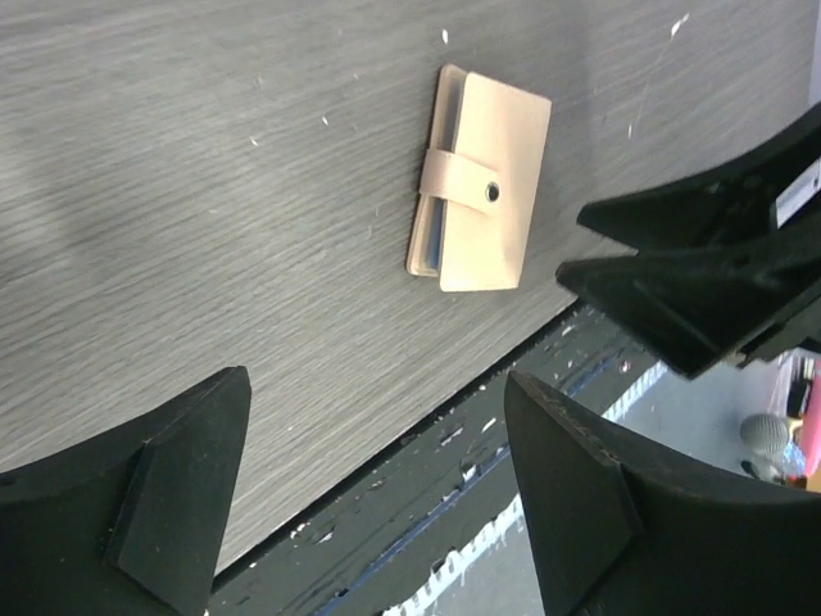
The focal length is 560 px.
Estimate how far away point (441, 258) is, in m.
0.272
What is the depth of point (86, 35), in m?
0.177
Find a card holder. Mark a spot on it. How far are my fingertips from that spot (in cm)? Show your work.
Where the fingertips would meet: at (372, 378), depth ≈ 14.9 cm
Card holder: at (491, 118), depth ≈ 27.2 cm
Forward = object depth - fingertip depth = 27.2 - 14.9 = 12.3 cm
Right of the fingertips ≈ 5.6 cm
Down from the fingertips ≈ -11.2 cm
Distance = √(forward² + right² + down²) = √(12.3² + 5.6² + (-11.2)²) = 17.6 cm
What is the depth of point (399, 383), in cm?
30.2
